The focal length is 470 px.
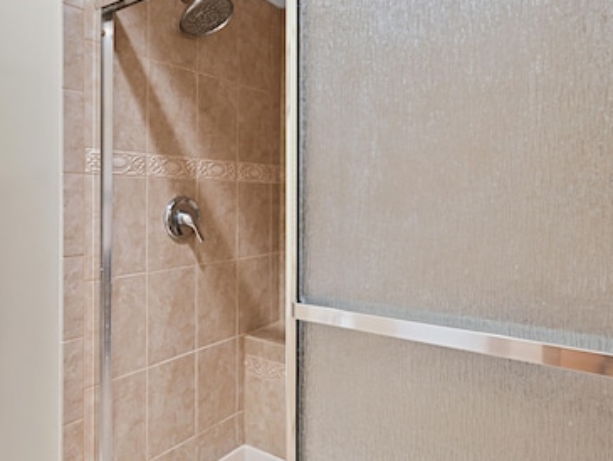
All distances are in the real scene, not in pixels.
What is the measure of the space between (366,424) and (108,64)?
1197mm

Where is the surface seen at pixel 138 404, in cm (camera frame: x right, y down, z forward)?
(-57, 59, 156)

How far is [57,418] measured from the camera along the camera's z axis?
1.30 meters

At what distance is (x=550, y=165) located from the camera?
0.74 m

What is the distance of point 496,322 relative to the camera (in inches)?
31.3

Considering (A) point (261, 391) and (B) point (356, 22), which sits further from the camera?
(A) point (261, 391)

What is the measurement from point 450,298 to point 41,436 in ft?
4.09

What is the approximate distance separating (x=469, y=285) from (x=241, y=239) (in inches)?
52.6

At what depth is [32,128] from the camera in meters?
1.29

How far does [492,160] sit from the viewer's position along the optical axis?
779mm

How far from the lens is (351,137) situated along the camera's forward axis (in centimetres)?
90

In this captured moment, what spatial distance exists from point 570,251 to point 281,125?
1688 millimetres

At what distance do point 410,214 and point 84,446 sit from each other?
3.96 ft

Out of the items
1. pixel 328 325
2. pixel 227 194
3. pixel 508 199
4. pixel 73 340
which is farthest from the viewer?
pixel 227 194

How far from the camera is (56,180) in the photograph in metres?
1.25

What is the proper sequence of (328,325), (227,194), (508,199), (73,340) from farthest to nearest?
(227,194), (73,340), (328,325), (508,199)

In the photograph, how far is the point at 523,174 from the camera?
2.49 feet

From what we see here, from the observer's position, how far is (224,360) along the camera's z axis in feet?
6.43

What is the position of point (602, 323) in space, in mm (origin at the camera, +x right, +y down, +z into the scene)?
(389, 123, 727)

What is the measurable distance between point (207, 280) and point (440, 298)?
1185 mm

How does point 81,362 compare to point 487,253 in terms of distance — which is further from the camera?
point 81,362

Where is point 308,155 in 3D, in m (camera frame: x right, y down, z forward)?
(0.00, -0.15, 0.95)

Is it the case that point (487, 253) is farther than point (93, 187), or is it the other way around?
point (93, 187)
